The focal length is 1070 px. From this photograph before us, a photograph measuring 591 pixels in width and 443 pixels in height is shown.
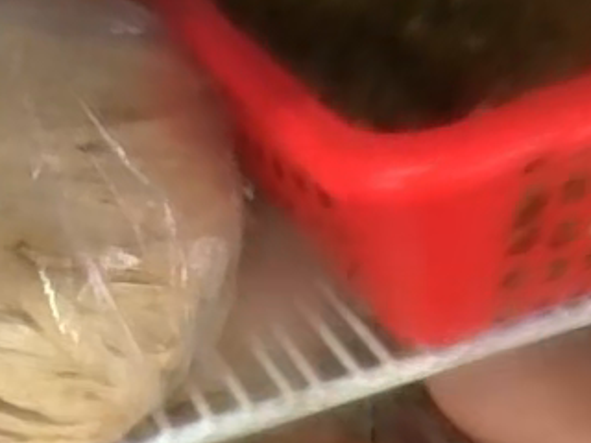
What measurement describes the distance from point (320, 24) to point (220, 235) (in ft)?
0.216

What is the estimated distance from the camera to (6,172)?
239 mm

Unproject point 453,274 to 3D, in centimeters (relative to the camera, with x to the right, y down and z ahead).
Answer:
(3.7, 1.3, 25.8)

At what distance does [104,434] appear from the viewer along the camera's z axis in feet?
0.792

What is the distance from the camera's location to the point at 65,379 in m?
0.236

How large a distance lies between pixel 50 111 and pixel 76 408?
2.73 inches

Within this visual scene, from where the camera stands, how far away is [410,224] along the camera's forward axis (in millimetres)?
244

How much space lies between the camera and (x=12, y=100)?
0.791 ft

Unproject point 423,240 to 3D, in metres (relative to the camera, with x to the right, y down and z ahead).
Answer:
(0.029, 0.005, 0.250)

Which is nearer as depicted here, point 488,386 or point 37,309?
point 37,309

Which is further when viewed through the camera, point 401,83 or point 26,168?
point 401,83

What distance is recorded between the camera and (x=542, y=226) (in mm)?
246

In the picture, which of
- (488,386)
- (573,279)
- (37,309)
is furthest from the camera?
(488,386)

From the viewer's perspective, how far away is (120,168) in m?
0.252

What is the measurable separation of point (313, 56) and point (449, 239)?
69mm

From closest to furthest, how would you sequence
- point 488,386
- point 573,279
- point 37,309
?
point 37,309
point 573,279
point 488,386

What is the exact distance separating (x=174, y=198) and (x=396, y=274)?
0.058 metres

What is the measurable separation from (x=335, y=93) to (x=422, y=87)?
0.022 meters

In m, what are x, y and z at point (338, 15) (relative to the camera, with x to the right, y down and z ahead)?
(0.011, -0.056, 0.298)

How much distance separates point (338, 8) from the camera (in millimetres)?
301

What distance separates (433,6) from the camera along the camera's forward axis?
29.7 centimetres

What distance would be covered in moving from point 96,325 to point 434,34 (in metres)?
0.120

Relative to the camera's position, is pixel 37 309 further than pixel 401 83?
No
